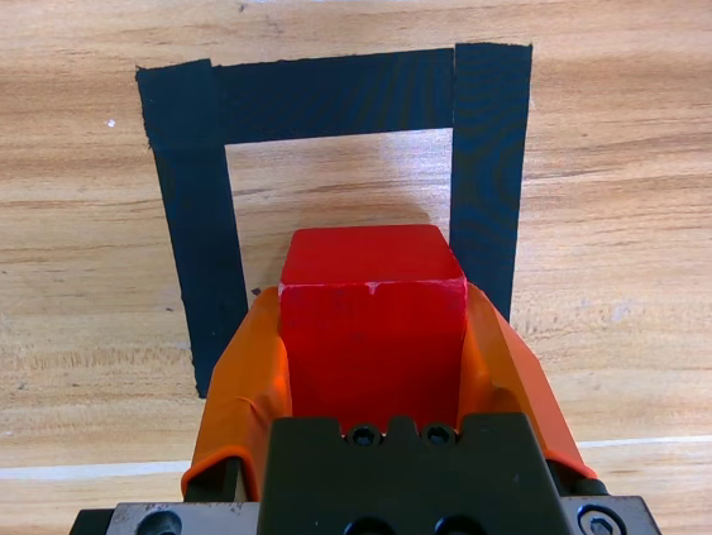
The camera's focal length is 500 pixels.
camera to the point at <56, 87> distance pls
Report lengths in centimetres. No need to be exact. 13 centimetres.
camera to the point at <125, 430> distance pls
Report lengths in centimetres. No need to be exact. 17 centimetres.
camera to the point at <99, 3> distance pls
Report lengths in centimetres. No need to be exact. 12 centimetres.
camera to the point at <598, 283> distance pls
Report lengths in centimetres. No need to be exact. 16 centimetres.
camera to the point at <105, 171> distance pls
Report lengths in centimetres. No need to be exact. 14 centimetres.
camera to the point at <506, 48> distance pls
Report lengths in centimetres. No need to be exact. 13 centimetres.
